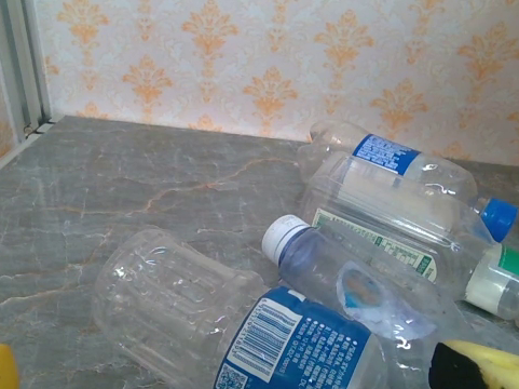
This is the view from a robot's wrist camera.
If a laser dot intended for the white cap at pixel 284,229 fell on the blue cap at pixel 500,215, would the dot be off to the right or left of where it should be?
Right
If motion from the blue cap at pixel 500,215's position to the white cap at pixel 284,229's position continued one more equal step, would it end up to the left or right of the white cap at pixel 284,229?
Left
